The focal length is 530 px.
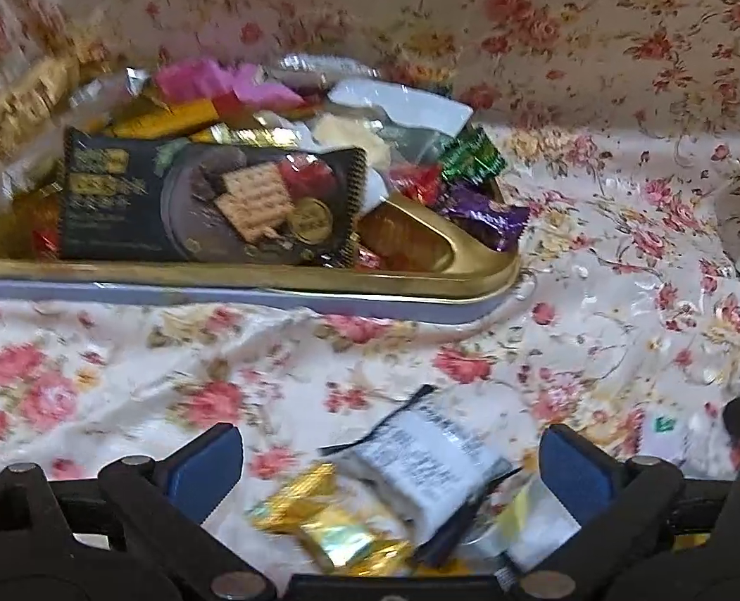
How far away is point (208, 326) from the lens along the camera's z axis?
21.1 cm

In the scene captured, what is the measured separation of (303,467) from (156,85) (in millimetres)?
227

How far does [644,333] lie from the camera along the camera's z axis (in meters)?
0.254

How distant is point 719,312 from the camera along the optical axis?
278 mm

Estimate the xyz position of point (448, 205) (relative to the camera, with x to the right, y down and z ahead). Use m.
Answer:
(0.037, -0.045, 0.245)

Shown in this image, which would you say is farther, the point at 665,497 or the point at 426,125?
the point at 426,125

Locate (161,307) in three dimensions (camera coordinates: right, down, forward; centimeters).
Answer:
(-8.9, 0.3, 21.2)

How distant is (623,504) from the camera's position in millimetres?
76

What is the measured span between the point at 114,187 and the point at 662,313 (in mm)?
289

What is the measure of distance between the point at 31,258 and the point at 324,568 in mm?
185

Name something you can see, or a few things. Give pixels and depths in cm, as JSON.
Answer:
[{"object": "gold candy", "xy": [334, 536], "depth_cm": 16.2}, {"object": "gold tray", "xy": [222, 276], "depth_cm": 21.1}, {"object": "black biscuit pack", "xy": [211, 205], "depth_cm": 21.0}, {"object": "white-and-black packet", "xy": [426, 466], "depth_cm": 16.9}]

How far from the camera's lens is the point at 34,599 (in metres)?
0.049

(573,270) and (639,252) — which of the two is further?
(639,252)

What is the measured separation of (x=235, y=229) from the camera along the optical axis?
213 millimetres

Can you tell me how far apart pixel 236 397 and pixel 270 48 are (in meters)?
0.252

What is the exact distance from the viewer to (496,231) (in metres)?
0.240

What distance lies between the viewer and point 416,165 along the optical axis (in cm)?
25.4
